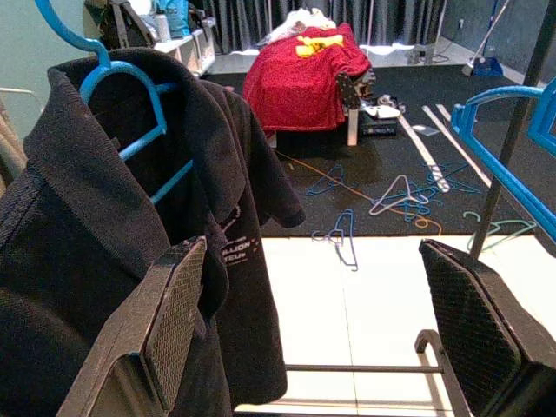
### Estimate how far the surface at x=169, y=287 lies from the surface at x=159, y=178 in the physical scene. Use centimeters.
22.4 cm

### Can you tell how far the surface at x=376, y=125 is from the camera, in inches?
69.4 in

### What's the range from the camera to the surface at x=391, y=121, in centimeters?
178.1 cm

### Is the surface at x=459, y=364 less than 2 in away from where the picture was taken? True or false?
False

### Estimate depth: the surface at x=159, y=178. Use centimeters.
28.8 cm

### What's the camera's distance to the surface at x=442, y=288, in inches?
3.8 in

